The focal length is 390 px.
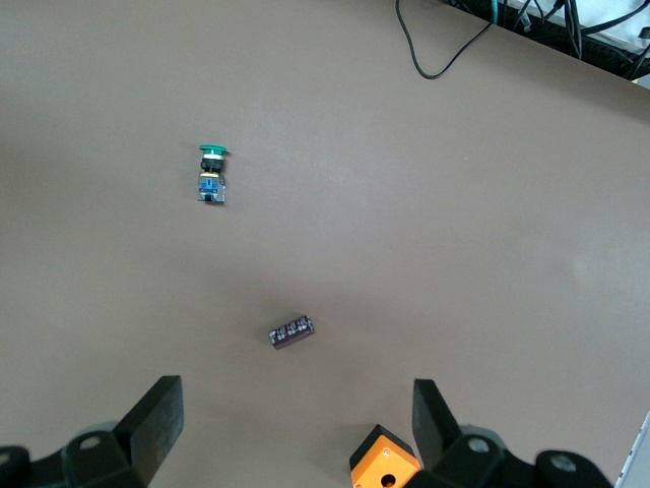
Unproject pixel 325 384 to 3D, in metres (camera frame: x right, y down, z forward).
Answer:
(-0.003, 0.215, 0.608)

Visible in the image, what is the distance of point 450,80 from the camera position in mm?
578

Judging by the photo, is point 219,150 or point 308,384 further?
point 308,384

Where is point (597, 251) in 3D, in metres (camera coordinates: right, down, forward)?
(0.423, 0.009, 0.610)

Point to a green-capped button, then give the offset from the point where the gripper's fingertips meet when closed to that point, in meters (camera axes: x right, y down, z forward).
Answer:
[211,174], offset (-0.148, -0.158, 0.375)

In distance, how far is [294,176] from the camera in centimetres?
57.9

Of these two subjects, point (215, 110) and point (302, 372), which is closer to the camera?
point (215, 110)

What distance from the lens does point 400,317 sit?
605mm

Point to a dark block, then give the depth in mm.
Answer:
[291,332], 574 mm

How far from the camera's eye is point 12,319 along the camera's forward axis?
22.80 inches

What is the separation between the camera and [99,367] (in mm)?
591

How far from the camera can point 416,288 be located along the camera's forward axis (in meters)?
0.602

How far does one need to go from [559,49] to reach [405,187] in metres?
0.326

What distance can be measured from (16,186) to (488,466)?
0.691 meters

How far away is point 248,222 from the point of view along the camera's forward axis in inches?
22.91

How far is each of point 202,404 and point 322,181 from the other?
1.268 ft

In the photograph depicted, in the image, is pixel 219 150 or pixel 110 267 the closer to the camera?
pixel 219 150

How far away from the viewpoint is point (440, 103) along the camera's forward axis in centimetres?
58.0

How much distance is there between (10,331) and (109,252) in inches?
7.53
